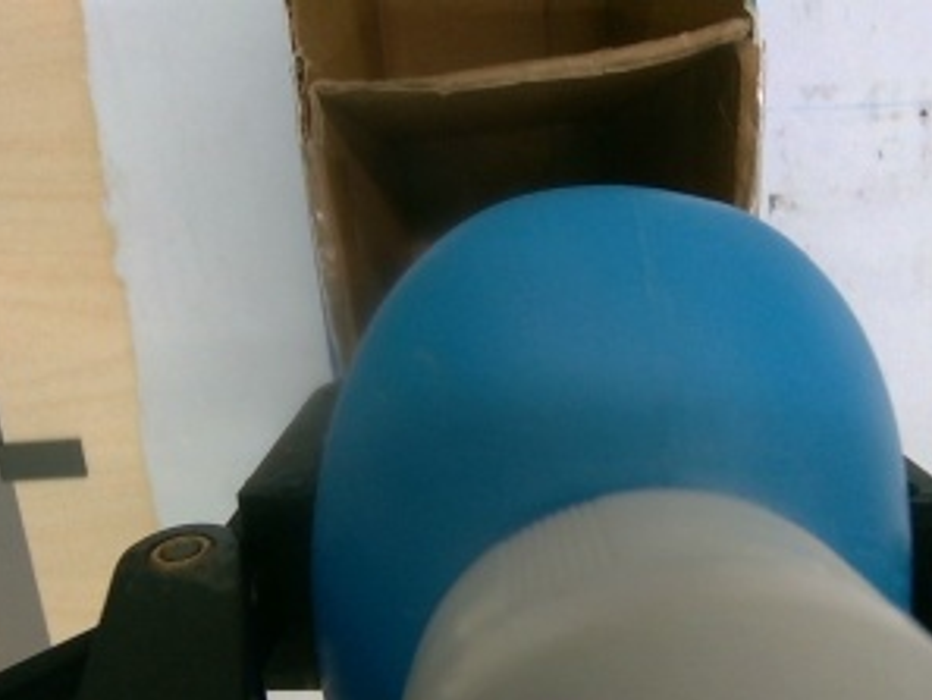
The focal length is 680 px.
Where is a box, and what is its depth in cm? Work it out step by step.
Position in the image: (409, 83)
Endpoints: (307, 184), (754, 139)
Size in the image = sqrt((754 - 307)^2 + (184 - 139)^2) = 449 px
Physical size: about 10.0 cm
Depth = focal length * physical size / size in the image = 680 * 10.0 / 449 = 15.1 cm
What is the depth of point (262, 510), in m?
0.087
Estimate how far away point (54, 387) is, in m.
0.347
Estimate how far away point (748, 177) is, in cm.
15.2
